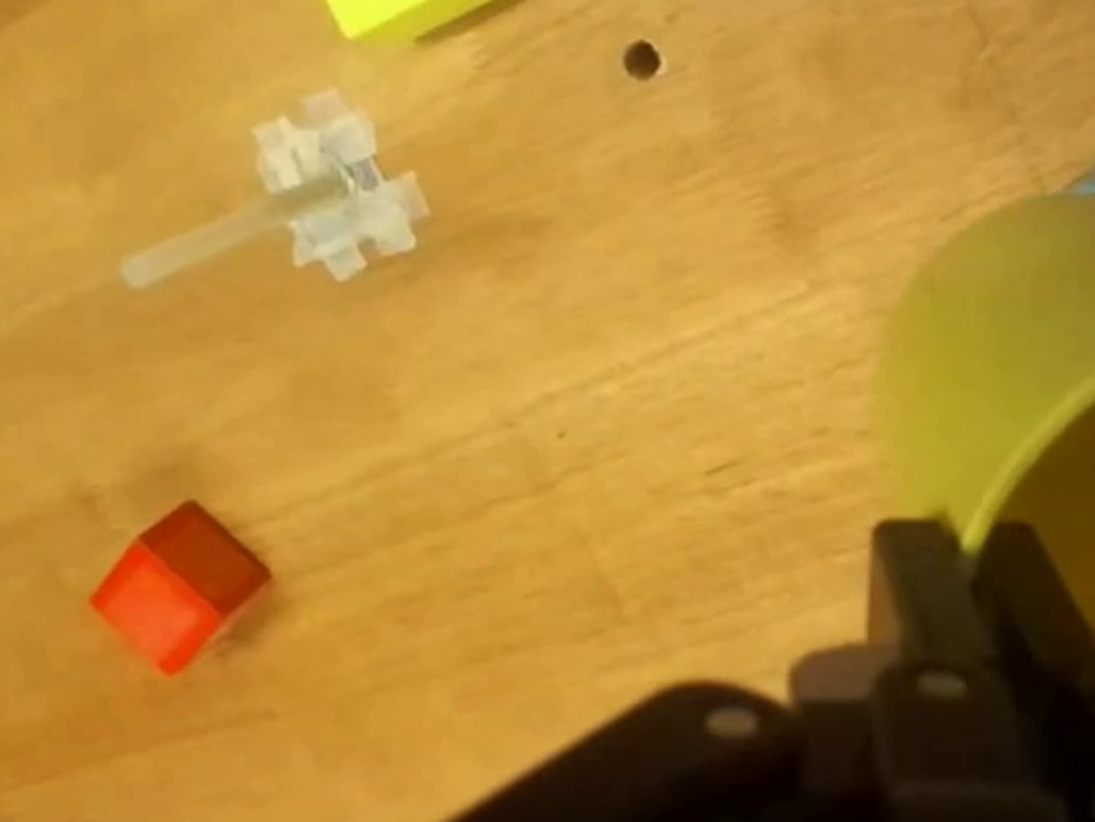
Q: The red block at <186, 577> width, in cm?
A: 4.6
